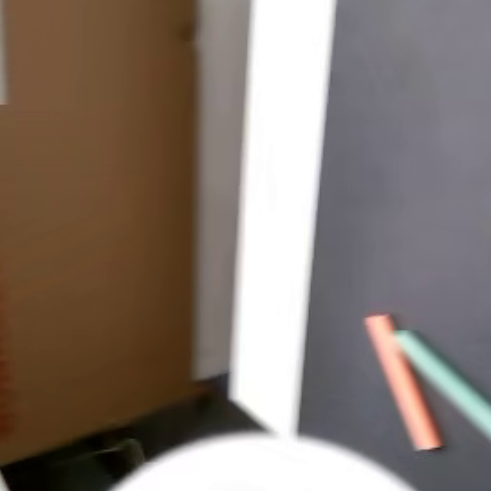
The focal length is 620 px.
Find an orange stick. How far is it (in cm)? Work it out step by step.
Pixel: (403, 387)
Edges: (374, 316), (429, 447)
Apparent span = √((429 − 374)² + (447 − 316)²) = 142 px
True span ≈ 7.8 cm
Distance from the camera = focal length × true span / apparent span = 620 × 7.8 / 142 = 34.1 cm
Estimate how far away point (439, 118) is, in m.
0.307
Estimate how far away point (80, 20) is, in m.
0.423
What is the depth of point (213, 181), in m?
0.528
